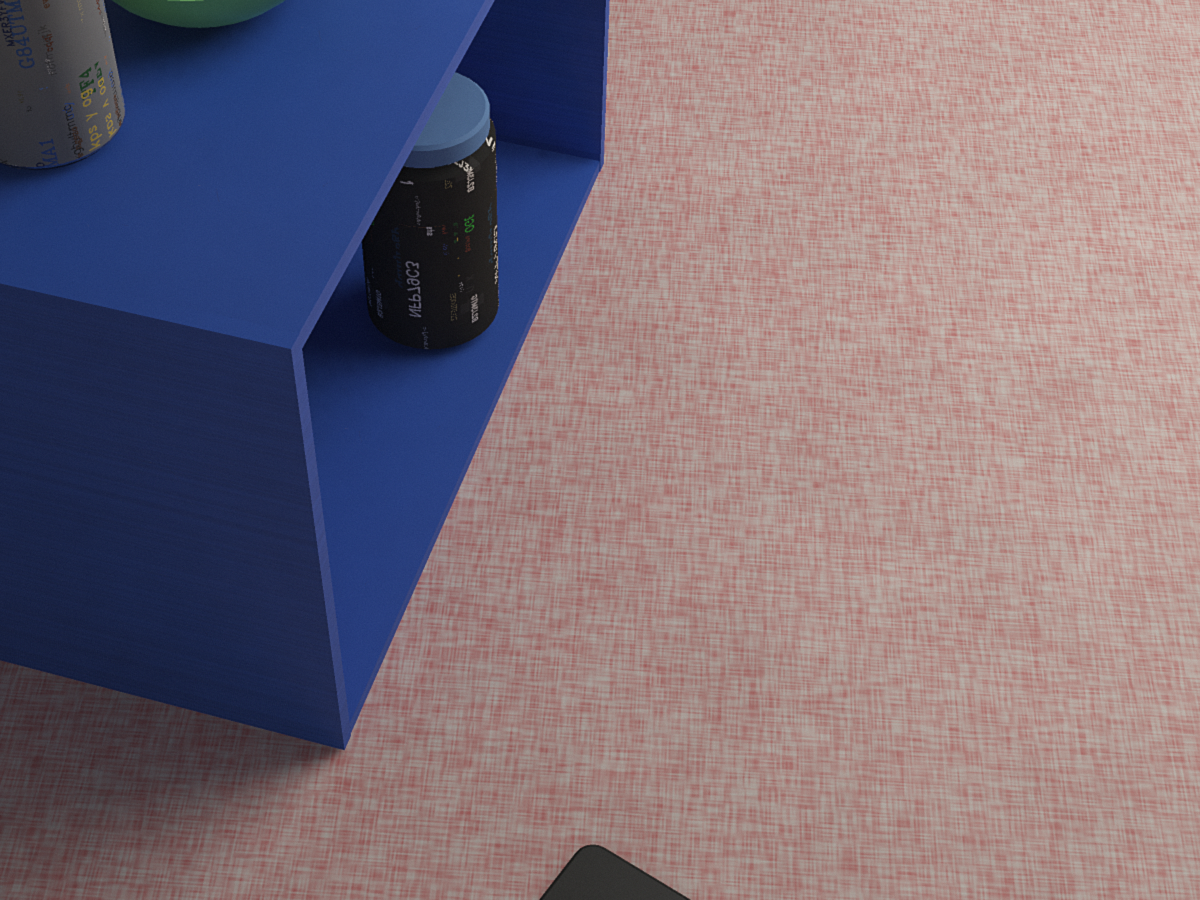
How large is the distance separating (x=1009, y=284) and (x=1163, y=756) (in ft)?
1.109

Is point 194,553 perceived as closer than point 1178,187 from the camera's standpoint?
Yes

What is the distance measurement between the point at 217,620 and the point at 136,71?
0.248 m

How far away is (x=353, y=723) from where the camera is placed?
3.053ft

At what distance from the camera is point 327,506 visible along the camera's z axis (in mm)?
1015

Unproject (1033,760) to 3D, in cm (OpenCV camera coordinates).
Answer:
(21.2, 15.2, 93.0)

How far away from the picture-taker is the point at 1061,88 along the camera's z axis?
1.290m

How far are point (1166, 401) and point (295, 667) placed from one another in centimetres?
53.0

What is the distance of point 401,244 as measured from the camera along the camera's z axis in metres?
1.030

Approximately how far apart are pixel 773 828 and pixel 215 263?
1.233 feet

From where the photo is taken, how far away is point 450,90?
1015mm

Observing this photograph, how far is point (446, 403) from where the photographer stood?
1.067 m

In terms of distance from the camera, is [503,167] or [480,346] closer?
[480,346]

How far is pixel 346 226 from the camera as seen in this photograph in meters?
0.767

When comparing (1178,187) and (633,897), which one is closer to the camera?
(633,897)

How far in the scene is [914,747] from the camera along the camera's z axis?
3.062 feet

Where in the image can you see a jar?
(439, 230)

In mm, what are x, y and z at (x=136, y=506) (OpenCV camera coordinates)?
(-200, 24, 823)
